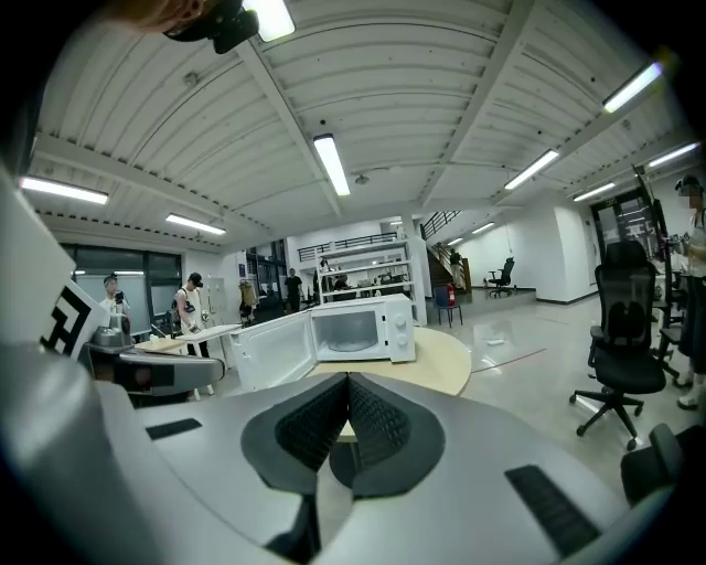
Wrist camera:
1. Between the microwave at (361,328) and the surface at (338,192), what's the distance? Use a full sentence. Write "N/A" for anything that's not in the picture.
distance from the microwave at (361,328) to the surface at (338,192) is roughly 220 centimetres
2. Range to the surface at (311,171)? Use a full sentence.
The surface at (311,171) sits 219 centimetres from the camera.
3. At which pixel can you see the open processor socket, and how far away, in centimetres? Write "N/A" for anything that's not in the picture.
N/A
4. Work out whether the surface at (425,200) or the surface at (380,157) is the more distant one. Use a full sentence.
Between the surface at (425,200) and the surface at (380,157), the one lying at greater depth is the surface at (425,200).
